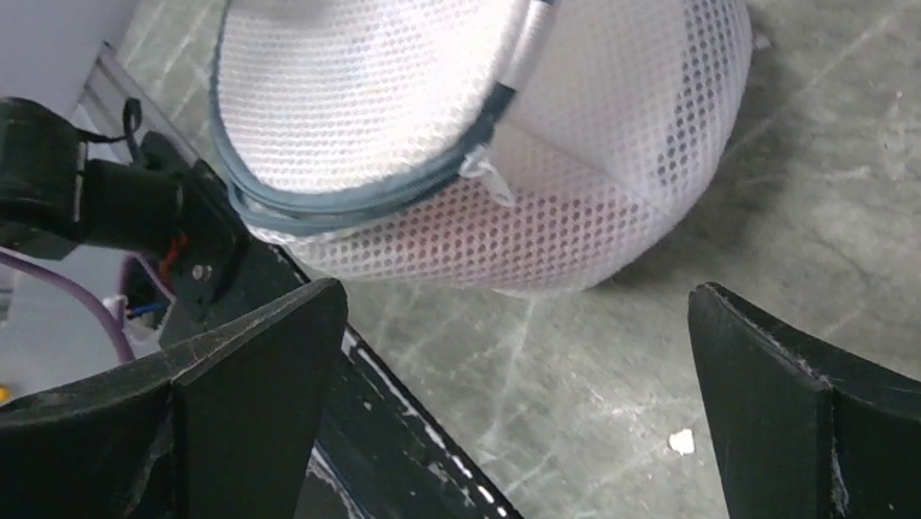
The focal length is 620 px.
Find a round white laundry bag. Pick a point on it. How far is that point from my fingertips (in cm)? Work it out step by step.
Where the fingertips would meet: pixel (517, 294), depth: about 14.9 cm
Round white laundry bag: pixel (486, 43), depth: about 15.7 cm
Forward = object depth - fingertip depth = 15.7 - 14.9 = 0.8 cm
Right of the fingertips: about -0.8 cm
Down from the fingertips: about -6.3 cm
Total distance = sqrt(forward^2 + right^2 + down^2) = sqrt(0.8^2 + (-0.8)^2 + (-6.3)^2) = 6.4 cm
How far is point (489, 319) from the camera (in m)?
0.296
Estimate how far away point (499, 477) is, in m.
0.276
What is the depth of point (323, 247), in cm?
18.4
